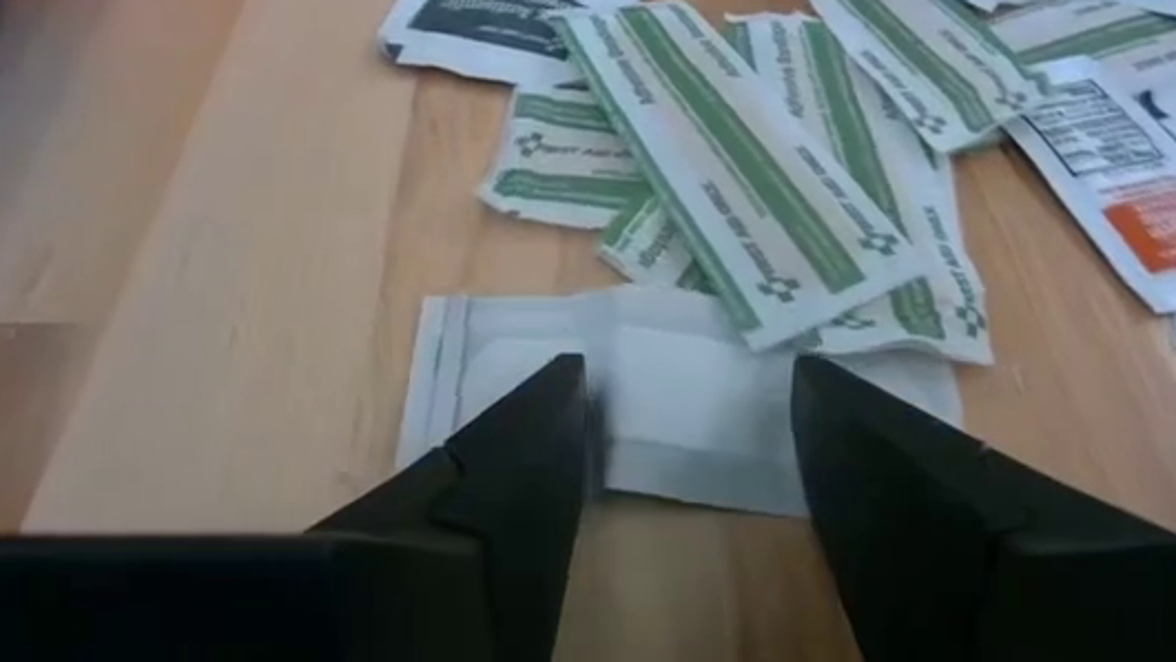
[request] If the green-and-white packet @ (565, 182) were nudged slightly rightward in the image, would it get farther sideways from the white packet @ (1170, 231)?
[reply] No
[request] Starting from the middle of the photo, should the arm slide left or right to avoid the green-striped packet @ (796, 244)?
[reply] Left
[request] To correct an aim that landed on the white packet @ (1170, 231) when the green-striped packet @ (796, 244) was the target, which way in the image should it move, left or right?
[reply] Left
